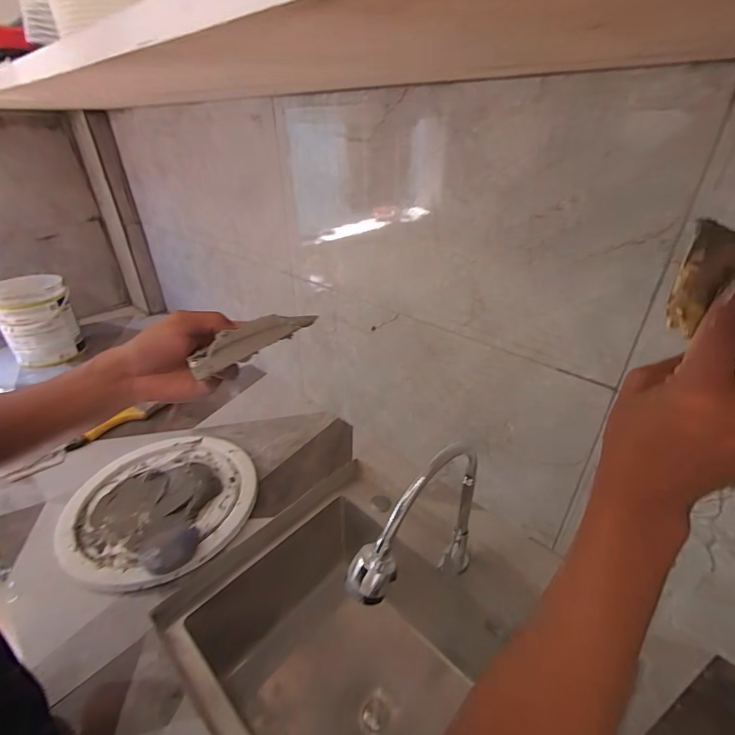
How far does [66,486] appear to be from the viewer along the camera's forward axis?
2.273 ft

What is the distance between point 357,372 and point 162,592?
1.506 ft

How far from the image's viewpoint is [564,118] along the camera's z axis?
14.94 inches

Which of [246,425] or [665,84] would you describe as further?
[246,425]

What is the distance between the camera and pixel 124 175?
3.757 feet

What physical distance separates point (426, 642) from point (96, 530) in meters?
0.574

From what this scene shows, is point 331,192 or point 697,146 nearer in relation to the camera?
point 697,146

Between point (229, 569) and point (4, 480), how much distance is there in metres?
0.468

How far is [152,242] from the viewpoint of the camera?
124.1cm

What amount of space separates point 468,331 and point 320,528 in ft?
1.849

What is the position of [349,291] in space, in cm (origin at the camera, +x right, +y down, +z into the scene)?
(-3.1, -13.3, 68.5)

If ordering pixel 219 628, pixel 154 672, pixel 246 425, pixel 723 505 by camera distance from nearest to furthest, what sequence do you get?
pixel 723 505
pixel 154 672
pixel 219 628
pixel 246 425

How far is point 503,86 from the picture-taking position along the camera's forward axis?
1.318 ft

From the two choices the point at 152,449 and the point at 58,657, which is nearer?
the point at 58,657

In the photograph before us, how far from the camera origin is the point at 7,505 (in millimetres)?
655

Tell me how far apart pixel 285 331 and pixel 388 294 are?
33.3 cm

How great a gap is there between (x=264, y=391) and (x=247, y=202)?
16.88 inches

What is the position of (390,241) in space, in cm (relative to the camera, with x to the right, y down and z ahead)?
(3.4, -18.7, 58.1)

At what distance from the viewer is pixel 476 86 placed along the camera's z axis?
1.372 ft

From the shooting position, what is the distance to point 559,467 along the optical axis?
0.534 m

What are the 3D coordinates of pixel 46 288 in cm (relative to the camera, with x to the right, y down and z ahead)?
(-82.5, -20.3, 100.3)

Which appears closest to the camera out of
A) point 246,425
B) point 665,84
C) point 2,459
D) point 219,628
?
point 665,84

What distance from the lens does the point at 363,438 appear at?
0.813m
